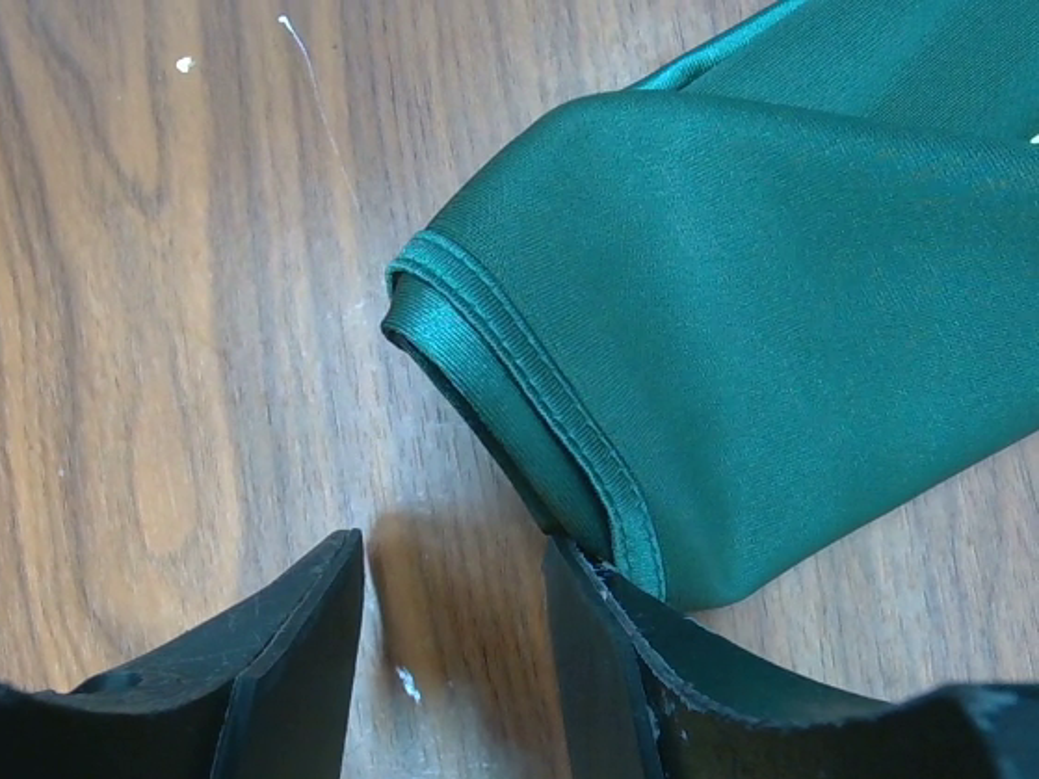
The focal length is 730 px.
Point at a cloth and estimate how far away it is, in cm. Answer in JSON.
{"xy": [727, 307], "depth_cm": 12.4}
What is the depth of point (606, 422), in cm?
11.9
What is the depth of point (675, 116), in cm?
12.2
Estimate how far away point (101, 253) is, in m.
0.174
